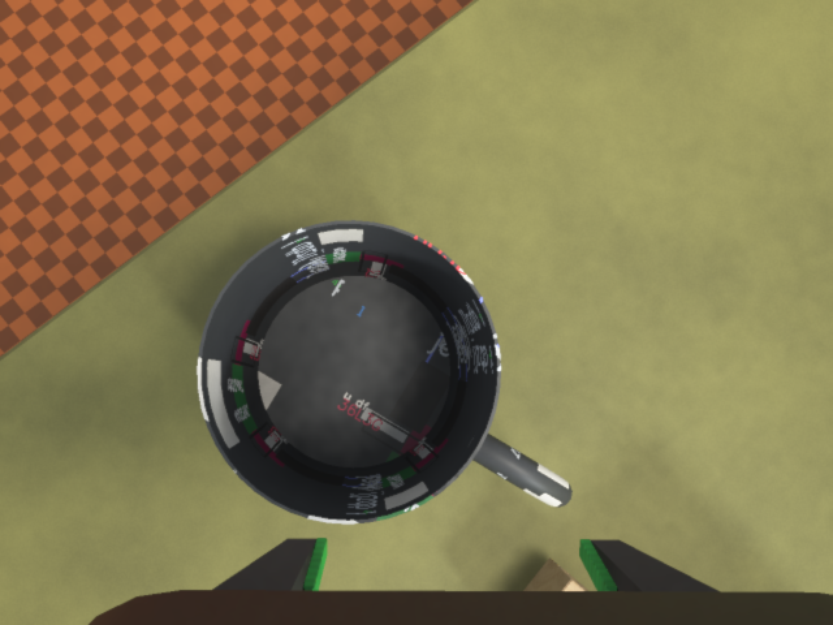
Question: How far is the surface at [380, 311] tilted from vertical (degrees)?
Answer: About 90°.

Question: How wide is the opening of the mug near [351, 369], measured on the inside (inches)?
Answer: About 3.5 inches.

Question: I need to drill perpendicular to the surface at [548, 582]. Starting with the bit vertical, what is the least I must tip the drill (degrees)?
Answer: About 90°.

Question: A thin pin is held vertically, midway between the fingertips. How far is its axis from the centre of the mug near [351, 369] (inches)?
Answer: About 1.7 inches.

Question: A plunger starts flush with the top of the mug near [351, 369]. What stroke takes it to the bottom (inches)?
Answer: About 3.1 inches.

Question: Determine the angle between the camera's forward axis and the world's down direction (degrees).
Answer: About 6°.

